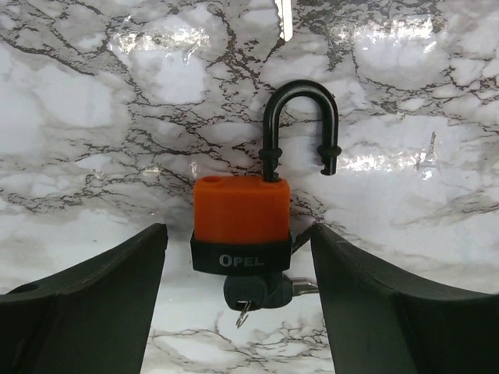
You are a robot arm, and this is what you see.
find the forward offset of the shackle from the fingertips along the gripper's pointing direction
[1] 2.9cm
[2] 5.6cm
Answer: 1
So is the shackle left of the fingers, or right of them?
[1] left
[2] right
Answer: 2
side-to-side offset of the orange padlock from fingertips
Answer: 0.2cm to the right
